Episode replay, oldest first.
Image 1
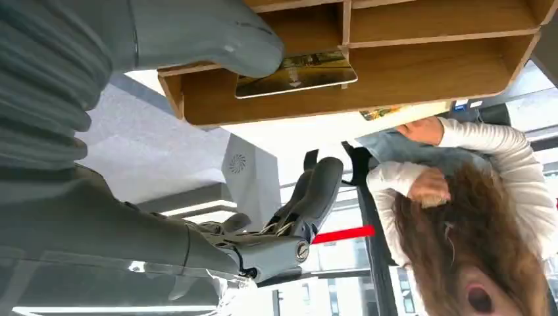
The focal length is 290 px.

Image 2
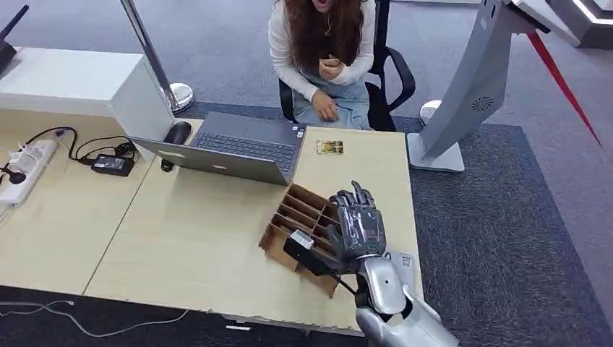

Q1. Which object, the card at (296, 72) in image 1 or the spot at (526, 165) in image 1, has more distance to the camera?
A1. the spot at (526, 165) in image 1

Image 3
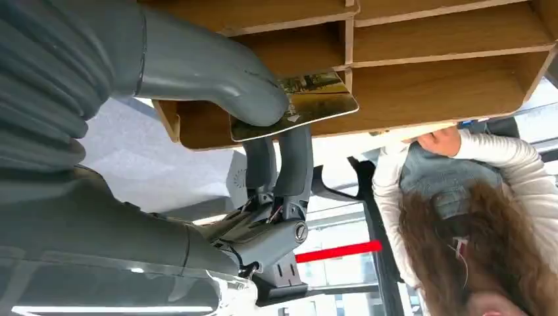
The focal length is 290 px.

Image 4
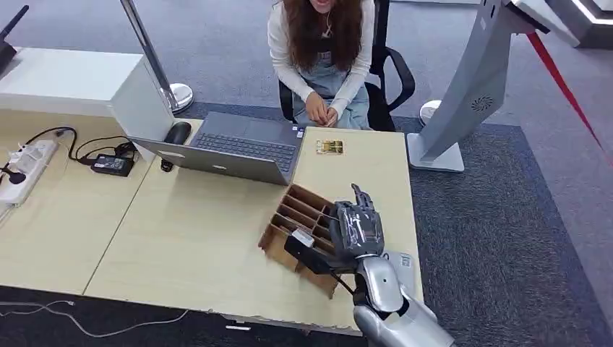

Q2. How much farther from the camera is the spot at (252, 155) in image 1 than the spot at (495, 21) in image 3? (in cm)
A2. 112.7 cm

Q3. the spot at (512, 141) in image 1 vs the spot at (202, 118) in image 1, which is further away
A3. the spot at (512, 141) in image 1

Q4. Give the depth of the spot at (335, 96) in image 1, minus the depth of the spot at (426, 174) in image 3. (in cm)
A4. -61.2 cm

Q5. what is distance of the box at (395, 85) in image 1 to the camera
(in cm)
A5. 16.6 cm

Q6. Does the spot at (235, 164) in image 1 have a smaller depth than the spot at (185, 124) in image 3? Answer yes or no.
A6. no

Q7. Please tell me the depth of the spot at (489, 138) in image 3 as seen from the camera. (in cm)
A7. 61.6 cm

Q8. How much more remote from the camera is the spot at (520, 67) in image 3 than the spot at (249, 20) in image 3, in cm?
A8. 3.4 cm

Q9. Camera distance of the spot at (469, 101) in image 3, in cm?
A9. 15.6 cm

